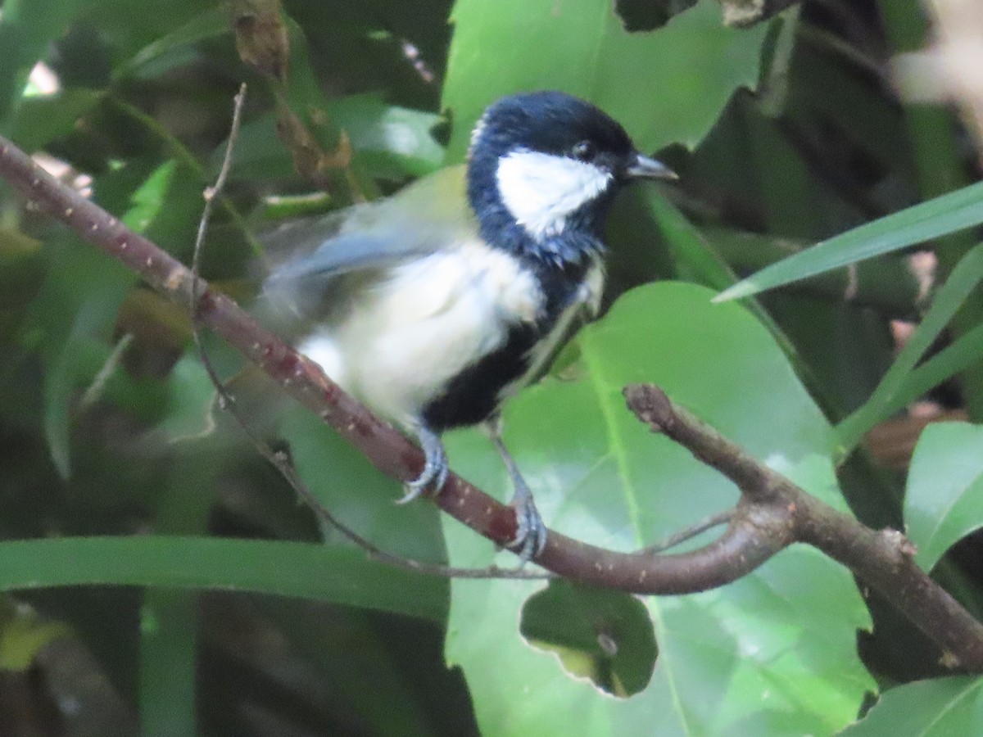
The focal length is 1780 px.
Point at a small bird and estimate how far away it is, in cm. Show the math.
Position in the image: (464, 276)
Edge pixels: (362, 398), (601, 115)
Apparent size = √((601 - 362)² + (398 - 115)²) = 370 px
Physical size ≈ 6.8 cm
Distance = focal length · physical size / apparent size = 1780 · 6.8 / 370 = 32.7 cm
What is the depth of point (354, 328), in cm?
32.5
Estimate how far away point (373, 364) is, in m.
0.32
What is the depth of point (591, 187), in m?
0.34
